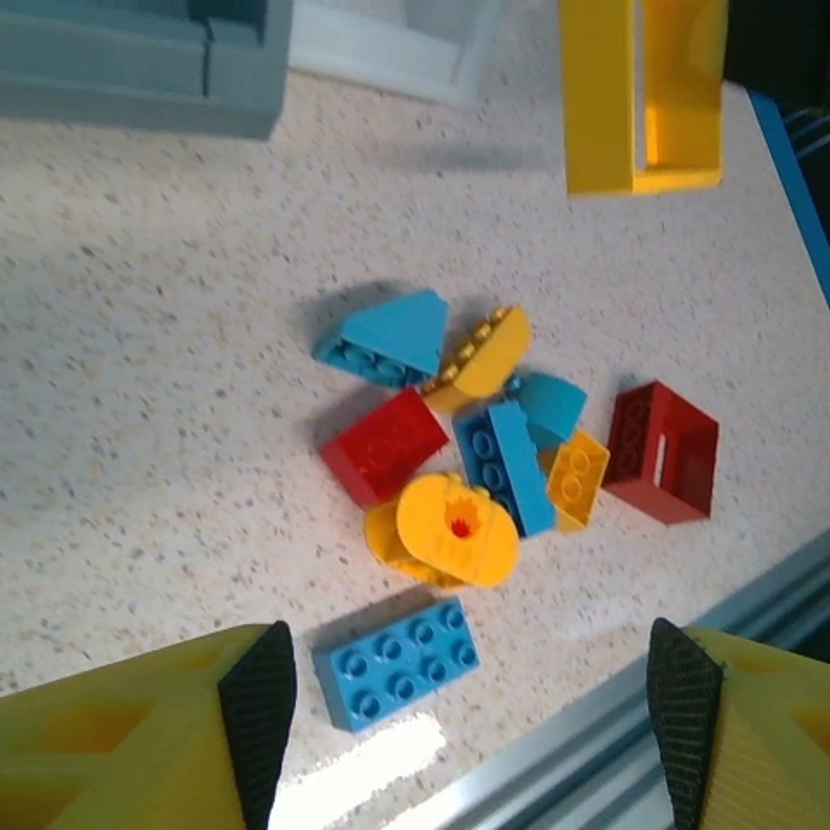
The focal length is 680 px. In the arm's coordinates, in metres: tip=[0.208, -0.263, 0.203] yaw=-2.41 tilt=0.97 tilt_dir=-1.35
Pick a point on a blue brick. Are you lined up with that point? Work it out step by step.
Blue brick: at (412, 657)
Going straight down, the gripper lands at: (166, 648)
Error right in the picture: about 0.092 m
Error up in the picture: about -0.003 m
Picture right, in the arm's axes = (cos(yaw), sin(yaw)) = (cos(-2.41), sin(-2.41)) = (-0.744, -0.668)
Picture up, in the arm's axes = (-sin(yaw), cos(yaw)) = (0.668, -0.744)
Move = error right * picture right + error up * picture up = 0.092 * (-0.744, -0.668) + (-0.003) * (0.668, -0.744) = (-0.070, -0.059) m
Goal = tip + move = (0.208, -0.263) + (-0.070, -0.059) = (0.138, -0.322) m
Distance to move = sqrt((-0.070)^2 + (-0.059)^2) = 0.092 m
Lined up (within 0.02 m)? 0.092 >= 0.02, so no
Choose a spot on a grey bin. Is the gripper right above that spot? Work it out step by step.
Grey bin: at (149, 64)
Going straight down, the gripper lands at: (166, 648)
Error right in the picture: about -0.047 m
Error up in the picture: about 0.198 m
Picture right, in the arm's axes = (cos(yaw), sin(yaw)) = (cos(-2.41), sin(-2.41)) = (-0.744, -0.668)
Picture up, in the arm's axes = (-sin(yaw), cos(yaw)) = (0.668, -0.744)
Move = error right * picture right + error up * picture up = -0.047 * (-0.744, -0.668) + 0.198 * (0.668, -0.744) = (0.167, -0.116) m
Goal = tip + move = (0.208, -0.263) + (0.167, -0.116) = (0.375, -0.379) m
Distance to move = sqrt(0.167^2 + (-0.116)^2) = 0.203 m
Lined up (within 0.02 m)? 0.203 >= 0.02, so no
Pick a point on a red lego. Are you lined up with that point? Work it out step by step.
Red lego: at (657, 491)
Going straight down, the gripper lands at: (166, 648)
Error right in the picture: about 0.236 m
Error up in the picture: about 0.083 m
Picture right, in the arm's axes = (cos(yaw), sin(yaw)) = (cos(-2.41), sin(-2.41)) = (-0.744, -0.668)
Picture up, in the arm's axes = (-sin(yaw), cos(yaw)) = (0.668, -0.744)
Move = error right * picture right + error up * picture up = 0.236 * (-0.744, -0.668) + 0.083 * (0.668, -0.744) = (-0.120, -0.219) m
Goal = tip + move = (0.208, -0.263) + (-0.120, -0.219) = (0.088, -0.482) m
Distance to move = sqrt((-0.120)^2 + (-0.219)^2) = 0.250 m
Lined up (within 0.02 m)? 0.250 >= 0.02, so no
